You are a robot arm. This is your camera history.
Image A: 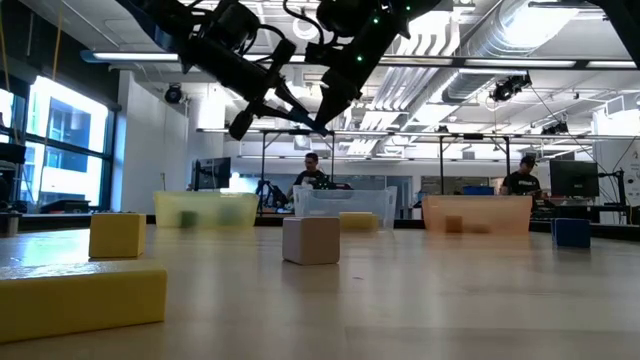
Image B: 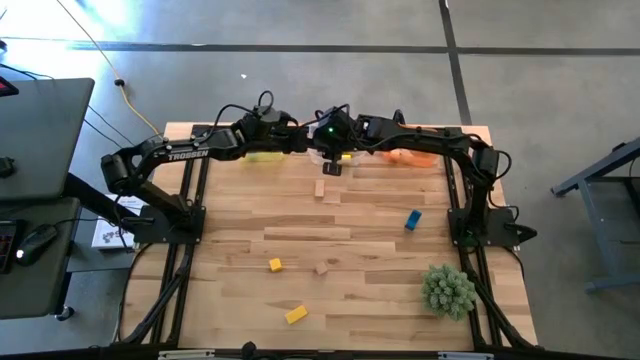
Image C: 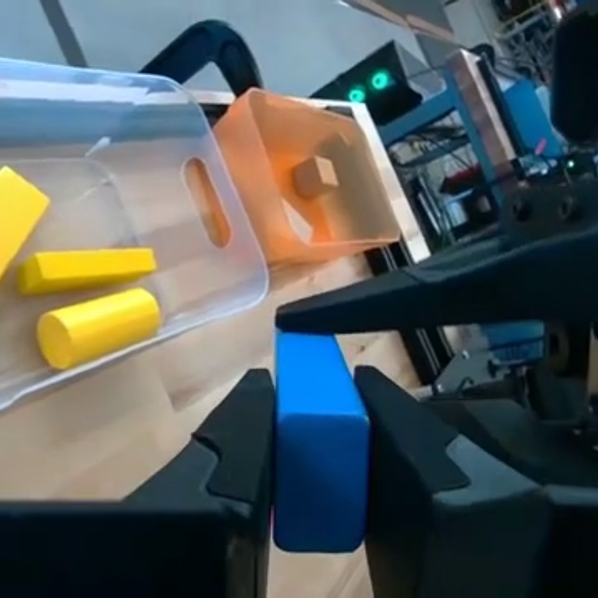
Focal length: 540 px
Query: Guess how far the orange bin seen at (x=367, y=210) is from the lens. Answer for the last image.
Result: Approx. 53.8 cm.
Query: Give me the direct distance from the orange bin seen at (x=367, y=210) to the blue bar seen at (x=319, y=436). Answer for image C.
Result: Approx. 48.3 cm.
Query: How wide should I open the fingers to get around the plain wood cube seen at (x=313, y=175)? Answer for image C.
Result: Approx. 4.3 cm.
